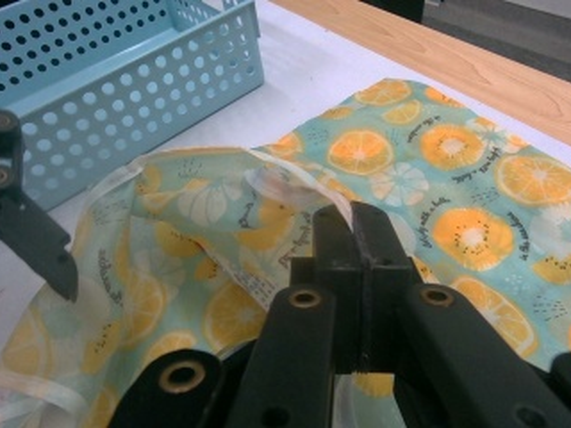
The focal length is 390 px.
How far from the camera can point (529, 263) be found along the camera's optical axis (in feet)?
0.726

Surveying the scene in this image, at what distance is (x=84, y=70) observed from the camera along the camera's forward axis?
46.2cm

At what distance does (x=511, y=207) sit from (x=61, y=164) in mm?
326

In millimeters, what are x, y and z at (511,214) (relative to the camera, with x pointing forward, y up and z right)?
(241, -1, 147)

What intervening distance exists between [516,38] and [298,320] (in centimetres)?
177.3

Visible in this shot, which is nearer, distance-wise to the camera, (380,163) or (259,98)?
(380,163)

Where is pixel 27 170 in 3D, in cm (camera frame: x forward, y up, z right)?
(29.4, 3.2, -18.7)

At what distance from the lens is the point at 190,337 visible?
9.33 inches

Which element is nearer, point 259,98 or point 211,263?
point 211,263

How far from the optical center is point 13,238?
5.23 inches

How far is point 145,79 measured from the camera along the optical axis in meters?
0.307

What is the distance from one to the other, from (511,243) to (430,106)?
0.134 meters

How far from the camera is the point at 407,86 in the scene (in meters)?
0.330

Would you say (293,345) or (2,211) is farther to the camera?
(2,211)

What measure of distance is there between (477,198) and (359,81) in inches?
6.74

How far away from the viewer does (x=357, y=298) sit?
0.270 feet

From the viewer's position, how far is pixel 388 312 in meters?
0.080
